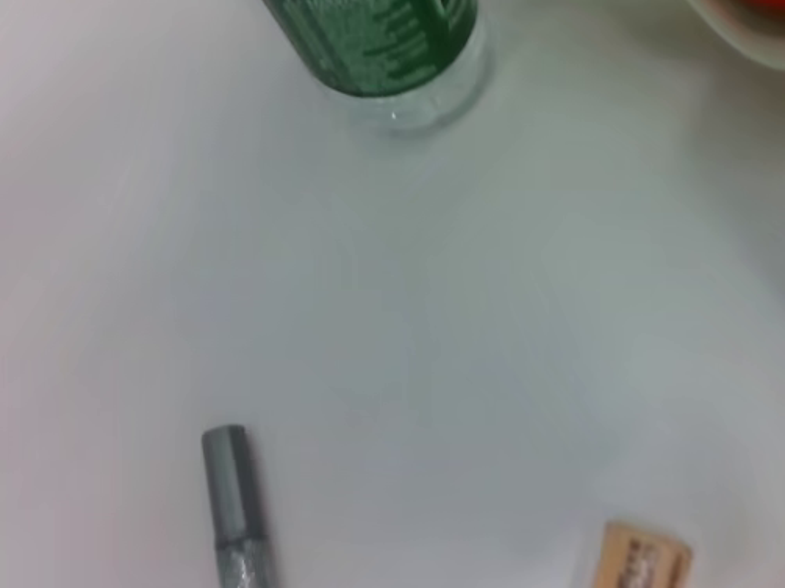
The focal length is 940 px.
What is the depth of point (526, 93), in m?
0.31
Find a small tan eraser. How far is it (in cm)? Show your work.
Position in the image: (641, 574)
Endpoints: (597, 564), (684, 584)
Span in pixels = √((684 - 597)² + (584 - 564)²) = 89 px
Real span ≈ 2.3 cm
Distance from the camera = focal length · real span / span in pixels = 940 · 2.3 / 89 = 24.3 cm
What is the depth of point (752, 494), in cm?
25.2
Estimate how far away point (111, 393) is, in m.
0.29
